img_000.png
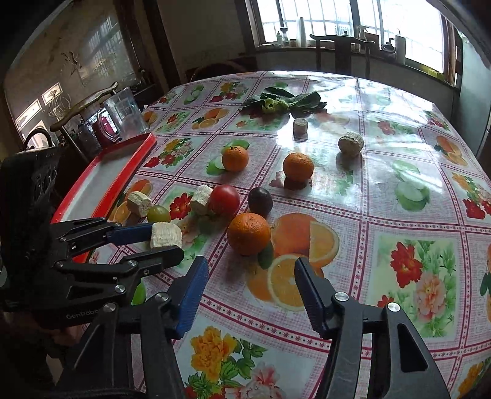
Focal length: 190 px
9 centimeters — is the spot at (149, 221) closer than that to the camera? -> No.
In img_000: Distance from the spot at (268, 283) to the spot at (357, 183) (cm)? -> 14.9 centimeters.
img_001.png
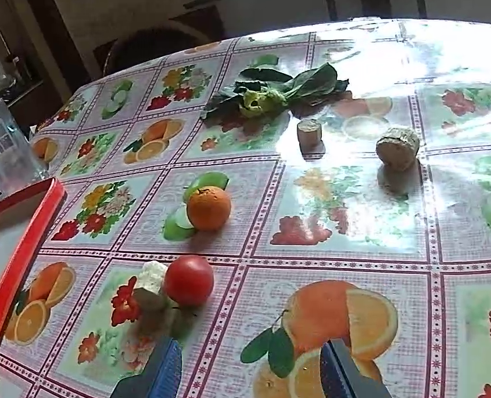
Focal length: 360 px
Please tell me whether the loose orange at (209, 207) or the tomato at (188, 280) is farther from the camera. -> The loose orange.
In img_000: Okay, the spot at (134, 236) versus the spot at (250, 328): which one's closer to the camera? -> The spot at (250, 328).
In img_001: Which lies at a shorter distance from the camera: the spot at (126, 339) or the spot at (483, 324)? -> The spot at (483, 324).
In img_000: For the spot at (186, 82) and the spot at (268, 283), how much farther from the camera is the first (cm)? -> 142.2 centimeters.
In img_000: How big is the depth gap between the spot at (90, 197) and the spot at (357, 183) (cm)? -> 10.0 centimeters.
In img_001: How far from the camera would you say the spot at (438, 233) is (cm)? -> 20.7 centimeters.
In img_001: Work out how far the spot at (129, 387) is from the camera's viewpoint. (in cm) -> 8.3 centimeters.
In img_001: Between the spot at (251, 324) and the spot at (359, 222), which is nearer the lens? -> The spot at (251, 324).
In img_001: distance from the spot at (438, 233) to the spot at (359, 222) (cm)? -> 5.5 centimeters.
